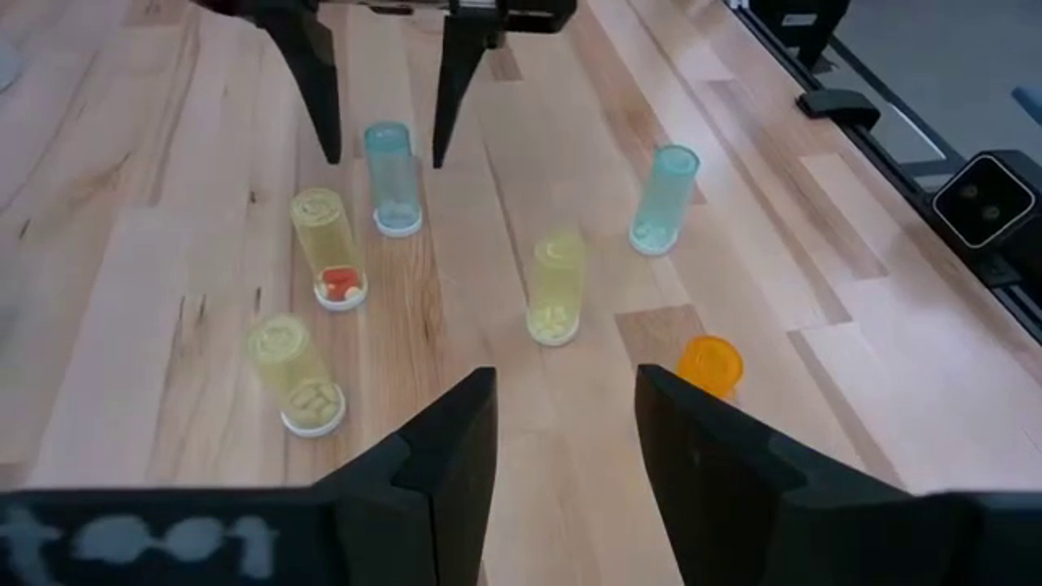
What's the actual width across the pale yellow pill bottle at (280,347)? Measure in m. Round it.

0.02m

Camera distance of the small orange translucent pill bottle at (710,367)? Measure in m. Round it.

0.19m

